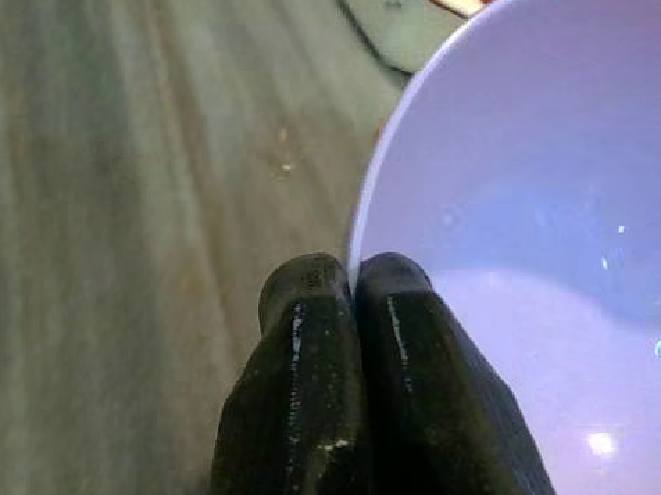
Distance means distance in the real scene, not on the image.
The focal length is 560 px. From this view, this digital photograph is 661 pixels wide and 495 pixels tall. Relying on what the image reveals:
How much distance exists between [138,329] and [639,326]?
132 mm

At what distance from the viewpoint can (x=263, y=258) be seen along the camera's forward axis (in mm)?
174

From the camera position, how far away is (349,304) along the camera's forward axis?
7.9 cm

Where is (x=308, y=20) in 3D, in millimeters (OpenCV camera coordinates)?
(-11, -121, 302)

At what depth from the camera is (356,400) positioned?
0.062 meters

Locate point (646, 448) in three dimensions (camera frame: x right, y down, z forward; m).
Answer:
(0.081, 0.051, 0.141)

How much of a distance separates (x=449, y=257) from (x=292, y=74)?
15.3 centimetres

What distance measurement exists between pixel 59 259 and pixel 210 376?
4.7cm

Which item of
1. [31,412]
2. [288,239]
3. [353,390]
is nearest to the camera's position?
[353,390]

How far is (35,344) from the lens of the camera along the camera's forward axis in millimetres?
124

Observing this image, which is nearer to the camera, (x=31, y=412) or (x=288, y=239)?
(x=31, y=412)

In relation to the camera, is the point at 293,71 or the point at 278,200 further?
the point at 293,71

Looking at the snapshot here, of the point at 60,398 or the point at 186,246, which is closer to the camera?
the point at 60,398

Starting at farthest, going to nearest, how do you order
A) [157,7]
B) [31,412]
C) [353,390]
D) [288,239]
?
1. [157,7]
2. [288,239]
3. [31,412]
4. [353,390]

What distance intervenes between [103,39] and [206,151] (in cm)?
5.6

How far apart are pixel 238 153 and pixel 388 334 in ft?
0.472

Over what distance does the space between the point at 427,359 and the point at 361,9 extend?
32.3 cm

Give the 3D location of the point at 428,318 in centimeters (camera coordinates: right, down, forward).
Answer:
(1.2, 0.9, 7.1)

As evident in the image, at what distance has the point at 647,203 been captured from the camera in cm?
14.9

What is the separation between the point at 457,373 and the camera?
64 millimetres

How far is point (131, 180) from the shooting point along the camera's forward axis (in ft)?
0.548

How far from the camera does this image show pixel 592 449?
13.9 centimetres

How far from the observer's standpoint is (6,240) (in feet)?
0.442
